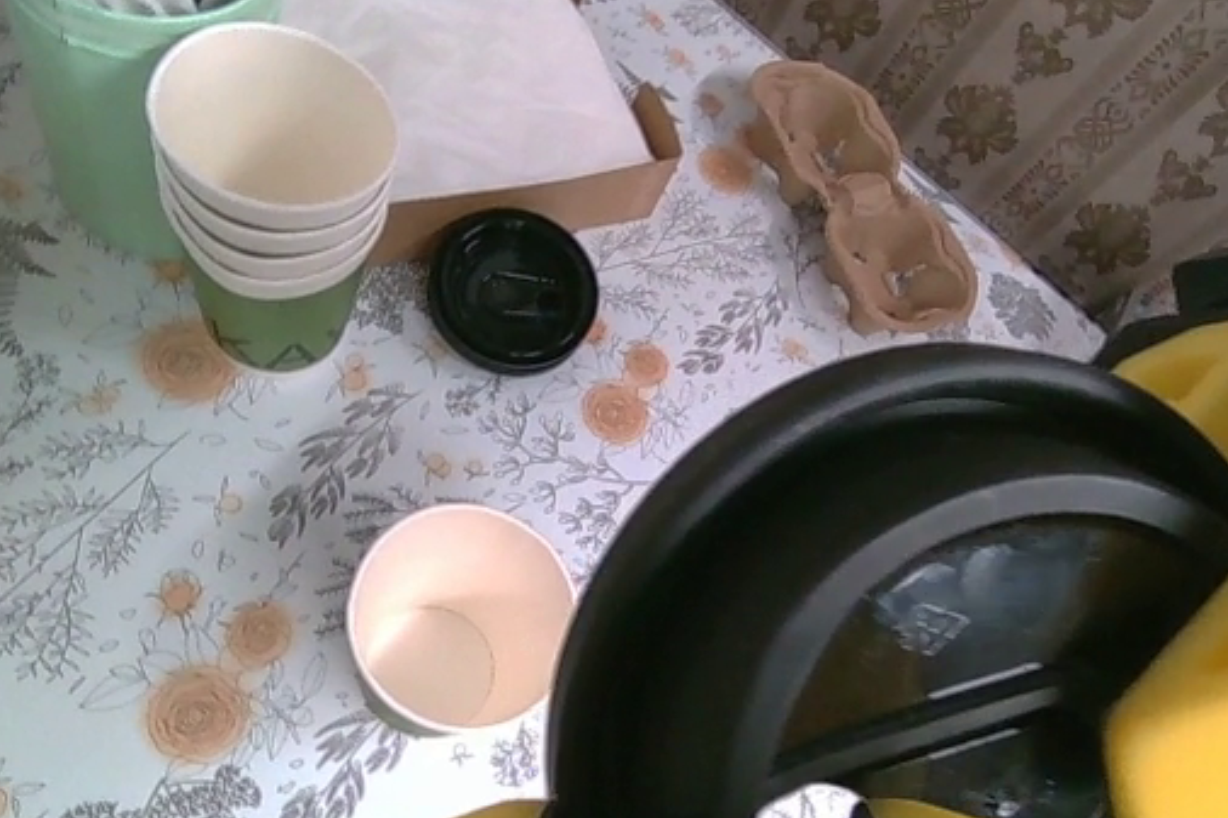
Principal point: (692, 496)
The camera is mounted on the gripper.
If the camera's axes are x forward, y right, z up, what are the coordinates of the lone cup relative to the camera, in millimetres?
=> 466, -114, -66
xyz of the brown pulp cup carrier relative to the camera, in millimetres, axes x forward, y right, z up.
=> 635, 118, 213
